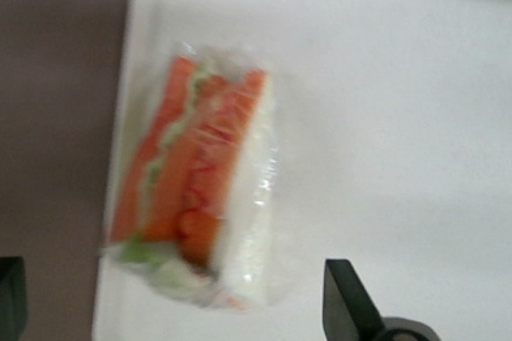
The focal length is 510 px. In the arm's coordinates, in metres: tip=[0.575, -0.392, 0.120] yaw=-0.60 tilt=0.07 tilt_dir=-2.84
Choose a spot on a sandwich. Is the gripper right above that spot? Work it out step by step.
Sandwich: pixel (199, 174)
Spot straight below the gripper: (197, 176)
Error right in the image ~ 0.001 m
Error up in the image ~ 0.001 m
Image right, in the arm's axes = (cos(yaw), sin(yaw)) = (cos(-0.60), sin(-0.60)) = (0.825, -0.565)
Image up, in the arm's axes = (-sin(yaw), cos(yaw)) = (0.565, 0.825)
Move = error right * image right + error up * image up = 0.001 * (0.825, -0.565) + 0.001 * (0.565, 0.825) = (0.001, 0.000) m
Target = tip + move = (0.575, -0.392) + (0.001, 0.000) = (0.576, -0.392) m
Distance to move = sqrt(0.001**2 + 0.000**2) = 0.001 m
Lined up (within 0.02 m)? 0.001 < 0.02, so yes
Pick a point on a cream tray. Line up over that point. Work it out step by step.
Cream tray: pixel (449, 150)
Spot straight below the gripper: (197, 176)
Error right in the image ~ 0.136 m
Error up in the image ~ 0.000 m
Image right, in the arm's axes = (cos(yaw), sin(yaw)) = (cos(-0.60), sin(-0.60)) = (0.825, -0.565)
Image up, in the arm's axes = (-sin(yaw), cos(yaw)) = (0.565, 0.825)
Move = error right * image right + error up * image up = 0.136 * (0.825, -0.565) + 0.000 * (0.565, 0.825) = (0.112, -0.077) m
Target = tip + move = (0.575, -0.392) + (0.112, -0.077) = (0.687, -0.469) m
Distance to move = sqrt(0.112**2 + (-0.077)**2) = 0.136 m
Lined up before moving (within 0.02 m)? 0.136 >= 0.02, so no
